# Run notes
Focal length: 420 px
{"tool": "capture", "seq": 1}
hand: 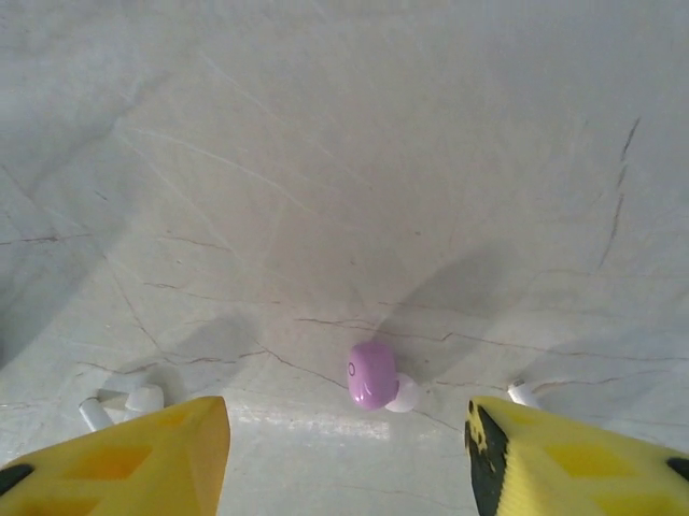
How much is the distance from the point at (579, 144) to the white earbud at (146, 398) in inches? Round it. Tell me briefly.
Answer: ~6 inches
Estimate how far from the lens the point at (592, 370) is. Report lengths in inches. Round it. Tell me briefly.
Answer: 5 inches.
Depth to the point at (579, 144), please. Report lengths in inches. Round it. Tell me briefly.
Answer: 5 inches.
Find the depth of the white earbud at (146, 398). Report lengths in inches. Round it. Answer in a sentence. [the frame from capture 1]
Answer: It's roughly 6 inches from the lens.
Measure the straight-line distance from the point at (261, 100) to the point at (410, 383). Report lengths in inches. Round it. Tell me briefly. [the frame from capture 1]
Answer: 4 inches or so.
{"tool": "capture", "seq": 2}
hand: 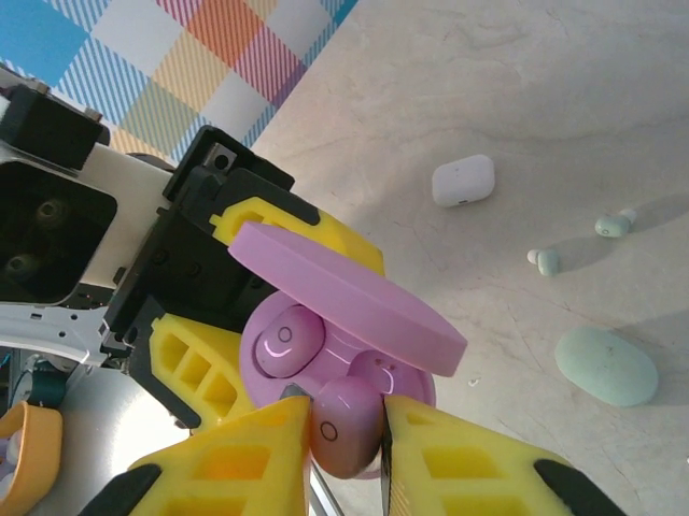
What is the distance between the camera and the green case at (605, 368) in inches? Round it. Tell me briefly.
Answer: Maybe 11 inches.
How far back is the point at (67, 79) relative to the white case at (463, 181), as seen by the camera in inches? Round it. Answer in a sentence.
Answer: My estimate is 7 inches.
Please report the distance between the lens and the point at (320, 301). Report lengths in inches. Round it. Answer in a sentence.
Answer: It's 3 inches away.
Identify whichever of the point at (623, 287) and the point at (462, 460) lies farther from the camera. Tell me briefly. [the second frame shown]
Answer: The point at (623, 287), by depth.
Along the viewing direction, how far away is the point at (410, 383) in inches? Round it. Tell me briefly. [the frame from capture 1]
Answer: 5 inches.
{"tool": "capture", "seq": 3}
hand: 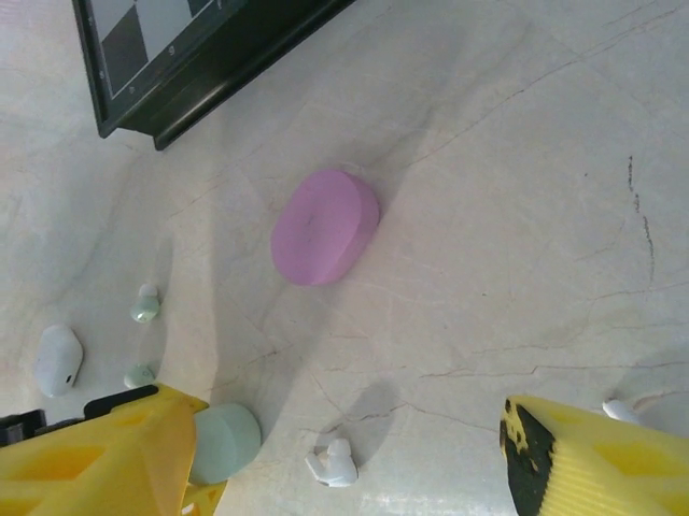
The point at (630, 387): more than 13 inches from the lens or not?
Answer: No.
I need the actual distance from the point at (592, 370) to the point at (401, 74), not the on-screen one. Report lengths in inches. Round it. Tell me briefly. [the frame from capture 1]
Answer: Estimated: 4 inches.
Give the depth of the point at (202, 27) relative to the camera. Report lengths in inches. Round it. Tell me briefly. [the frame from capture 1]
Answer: About 5 inches.
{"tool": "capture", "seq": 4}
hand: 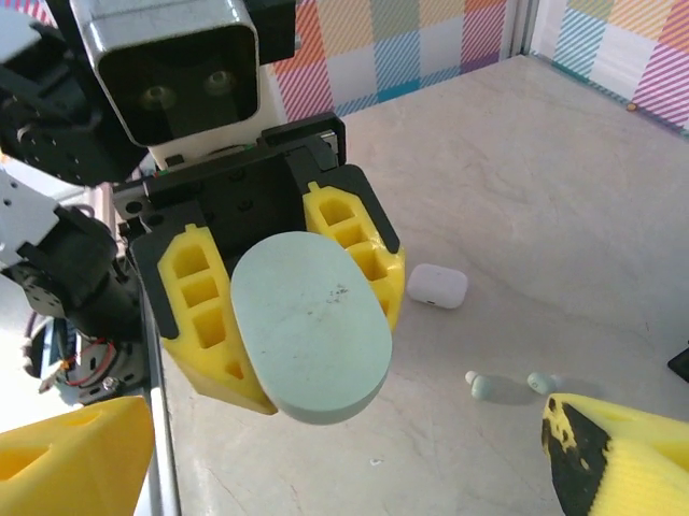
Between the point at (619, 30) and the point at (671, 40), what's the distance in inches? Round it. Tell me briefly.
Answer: 3 inches
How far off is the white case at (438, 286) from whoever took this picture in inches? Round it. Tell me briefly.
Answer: Close to 17 inches.
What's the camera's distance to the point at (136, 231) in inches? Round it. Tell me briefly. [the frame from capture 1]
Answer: About 6 inches.
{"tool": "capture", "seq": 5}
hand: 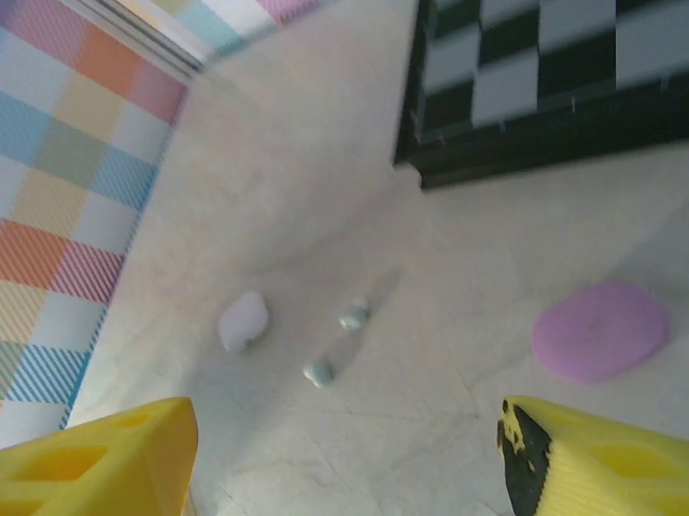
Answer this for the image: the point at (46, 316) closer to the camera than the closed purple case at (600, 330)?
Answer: No.
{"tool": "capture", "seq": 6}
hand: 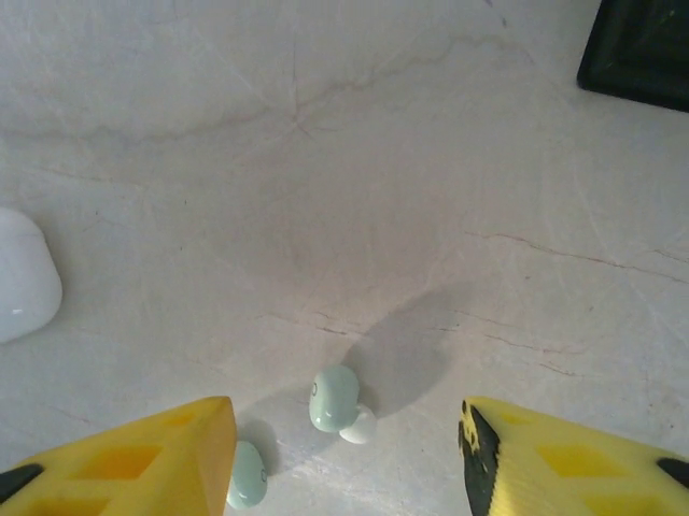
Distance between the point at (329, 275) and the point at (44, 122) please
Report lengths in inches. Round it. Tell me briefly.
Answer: 5 inches or so.
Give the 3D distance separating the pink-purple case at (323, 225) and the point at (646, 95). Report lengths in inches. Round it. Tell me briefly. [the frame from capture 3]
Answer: About 5 inches.
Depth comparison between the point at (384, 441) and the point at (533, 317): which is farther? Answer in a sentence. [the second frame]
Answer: The point at (533, 317) sits farther back.
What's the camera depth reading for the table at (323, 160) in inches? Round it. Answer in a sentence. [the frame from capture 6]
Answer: The depth is 5 inches.
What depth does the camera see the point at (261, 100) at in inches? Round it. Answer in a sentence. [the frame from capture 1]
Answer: It's roughly 5 inches from the lens.
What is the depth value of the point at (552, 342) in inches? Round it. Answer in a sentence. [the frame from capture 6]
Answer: It's about 5 inches away.
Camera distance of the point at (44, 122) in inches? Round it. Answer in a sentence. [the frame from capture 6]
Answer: It's about 6 inches away.
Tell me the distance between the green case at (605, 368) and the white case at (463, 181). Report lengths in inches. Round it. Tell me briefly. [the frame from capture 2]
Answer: Somewhere around 8 inches.
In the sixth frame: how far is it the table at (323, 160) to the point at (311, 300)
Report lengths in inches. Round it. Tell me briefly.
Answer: Roughly 2 inches in a straight line.
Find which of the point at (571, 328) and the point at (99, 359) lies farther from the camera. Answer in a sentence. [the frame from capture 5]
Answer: That would be the point at (99, 359).
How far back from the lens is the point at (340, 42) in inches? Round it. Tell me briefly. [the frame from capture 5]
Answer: Around 19 inches.
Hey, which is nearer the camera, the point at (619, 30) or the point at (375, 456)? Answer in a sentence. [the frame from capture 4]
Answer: The point at (375, 456) is nearer.
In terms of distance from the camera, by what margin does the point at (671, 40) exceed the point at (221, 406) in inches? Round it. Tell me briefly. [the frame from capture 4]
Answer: 6 inches farther.
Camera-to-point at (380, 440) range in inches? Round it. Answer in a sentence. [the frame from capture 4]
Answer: That's 14 inches.
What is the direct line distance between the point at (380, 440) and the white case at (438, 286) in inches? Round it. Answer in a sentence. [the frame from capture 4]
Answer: That's roughly 6 inches.
